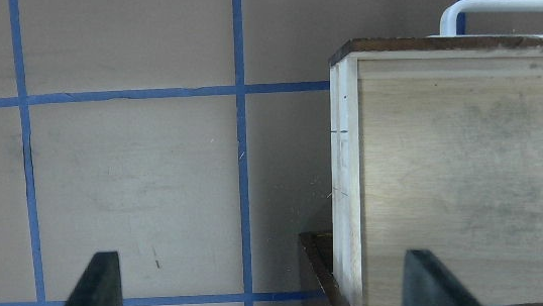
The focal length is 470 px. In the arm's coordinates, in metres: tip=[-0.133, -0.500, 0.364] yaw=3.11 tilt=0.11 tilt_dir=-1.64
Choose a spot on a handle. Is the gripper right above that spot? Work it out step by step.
Handle: at (474, 5)
Where the gripper would land: (245, 144)
Error right in the picture ≈ 0.176 m
Error up in the picture ≈ 0.121 m
Picture right, in the arm's axes = (cos(yaw), sin(yaw)) = (cos(3.11), sin(3.11)) = (-1.000, 0.032)
Picture up, in the arm's axes = (-sin(yaw), cos(yaw)) = (-0.032, -1.000)
Move = error right × picture right + error up × picture up = 0.176 × (-1.000, 0.032) + 0.121 × (-0.032, -1.000) = (-0.180, -0.115) m
New position = tip + move = (-0.133, -0.500) + (-0.180, -0.115) = (-0.313, -0.615) m
Distance to move = √((-0.180)² + (-0.115)²) = 0.214 m
Lined up (within 0.02 m)? 0.214 ≥ 0.02, so no
